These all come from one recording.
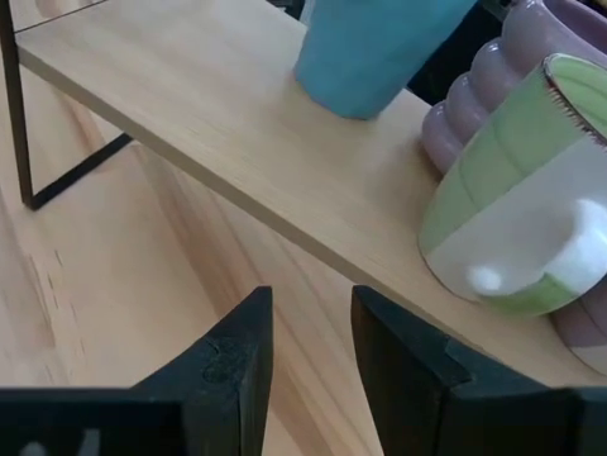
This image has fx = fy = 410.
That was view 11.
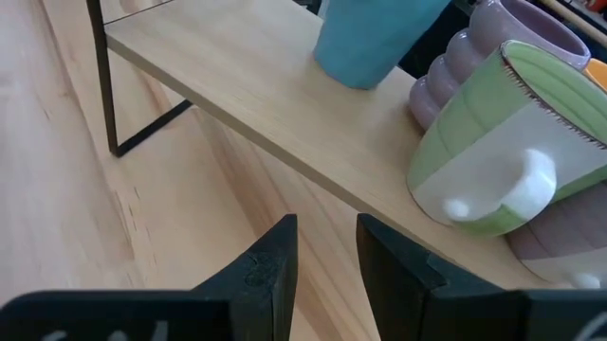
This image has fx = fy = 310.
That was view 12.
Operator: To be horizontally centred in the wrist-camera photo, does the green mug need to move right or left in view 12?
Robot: left
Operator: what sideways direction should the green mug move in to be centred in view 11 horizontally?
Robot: left
